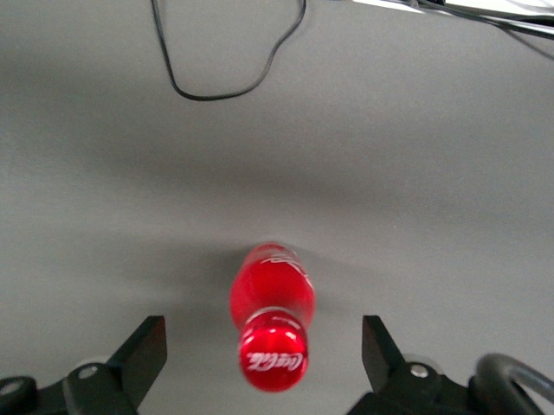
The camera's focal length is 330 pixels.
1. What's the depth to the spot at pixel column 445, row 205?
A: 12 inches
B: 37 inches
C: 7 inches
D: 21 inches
A
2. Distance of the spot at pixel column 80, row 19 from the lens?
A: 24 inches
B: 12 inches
B
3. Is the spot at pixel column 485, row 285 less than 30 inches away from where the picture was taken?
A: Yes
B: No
A
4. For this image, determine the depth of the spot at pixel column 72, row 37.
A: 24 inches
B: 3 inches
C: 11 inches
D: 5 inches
C
